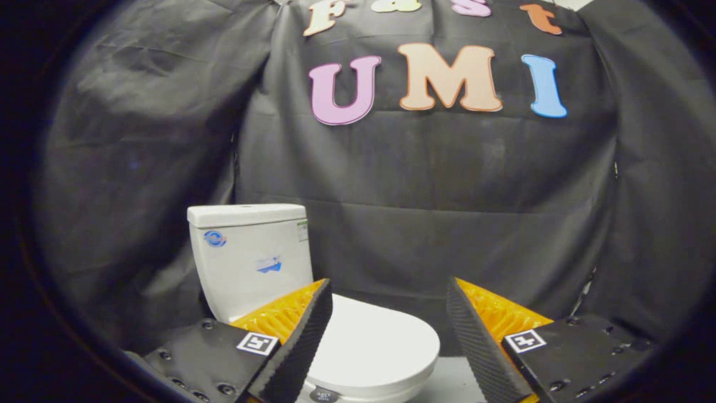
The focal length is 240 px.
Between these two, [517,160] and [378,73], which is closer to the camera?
[517,160]

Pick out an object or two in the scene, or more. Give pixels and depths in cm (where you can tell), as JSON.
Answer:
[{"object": "bowl", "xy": [367, 399]}, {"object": "toilet lid", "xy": [374, 345]}, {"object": "toilet tank", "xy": [249, 258], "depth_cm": 54.0}, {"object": "pale floor", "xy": [457, 378]}]

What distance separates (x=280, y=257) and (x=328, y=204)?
307mm

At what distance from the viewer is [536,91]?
0.555 metres

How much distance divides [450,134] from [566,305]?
0.919 metres

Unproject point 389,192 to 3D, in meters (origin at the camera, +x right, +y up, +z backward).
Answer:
(0.107, 0.034, -0.785)

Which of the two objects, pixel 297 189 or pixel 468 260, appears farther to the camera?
pixel 297 189

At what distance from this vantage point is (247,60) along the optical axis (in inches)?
30.71

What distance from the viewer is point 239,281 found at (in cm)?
51.2

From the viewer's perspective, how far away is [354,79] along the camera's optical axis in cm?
76.9

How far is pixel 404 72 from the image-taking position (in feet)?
2.288

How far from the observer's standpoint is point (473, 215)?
2.312ft

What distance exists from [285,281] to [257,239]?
0.168 metres

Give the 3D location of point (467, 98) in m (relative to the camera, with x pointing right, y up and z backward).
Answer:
(0.347, 0.387, -0.641)

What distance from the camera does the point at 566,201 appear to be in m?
0.586

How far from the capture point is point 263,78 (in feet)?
2.902

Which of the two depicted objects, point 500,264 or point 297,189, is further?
point 297,189

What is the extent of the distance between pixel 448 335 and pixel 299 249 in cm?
66.2
